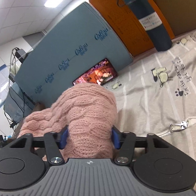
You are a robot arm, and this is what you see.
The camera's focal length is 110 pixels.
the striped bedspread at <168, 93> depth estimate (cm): 14.6
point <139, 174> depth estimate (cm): 4.5
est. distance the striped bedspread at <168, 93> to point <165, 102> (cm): 1.9
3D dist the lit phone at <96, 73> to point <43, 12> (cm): 354.2
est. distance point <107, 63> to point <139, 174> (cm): 34.8
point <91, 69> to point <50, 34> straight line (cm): 19.6
